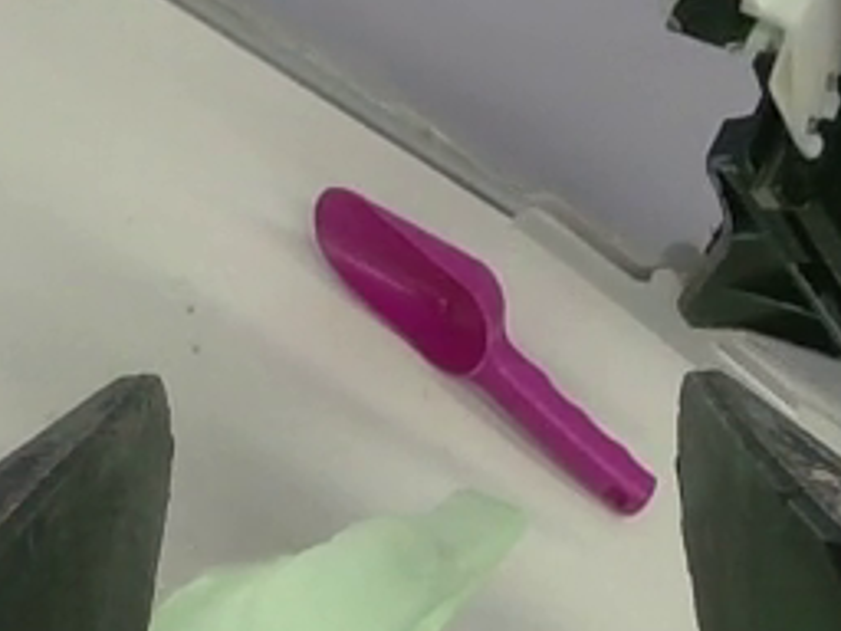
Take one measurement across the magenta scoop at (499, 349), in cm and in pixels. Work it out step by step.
True span: about 22.8 cm
Edge pixels: (322, 196), (655, 484)
Apparent span = sqrt((655 - 322)^2 + (484 - 196)^2) = 440 px
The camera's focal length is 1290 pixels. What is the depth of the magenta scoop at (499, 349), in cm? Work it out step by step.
Distance from the camera = focal length * true span / apparent span = 1290 * 22.8 / 440 = 66.8 cm
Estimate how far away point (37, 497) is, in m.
0.103
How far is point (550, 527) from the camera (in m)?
0.648
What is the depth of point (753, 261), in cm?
45.0
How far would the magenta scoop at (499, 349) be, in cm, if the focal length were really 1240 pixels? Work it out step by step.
Distance from the camera = focal length * true span / apparent span = 1240 * 22.8 / 440 = 64.3 cm
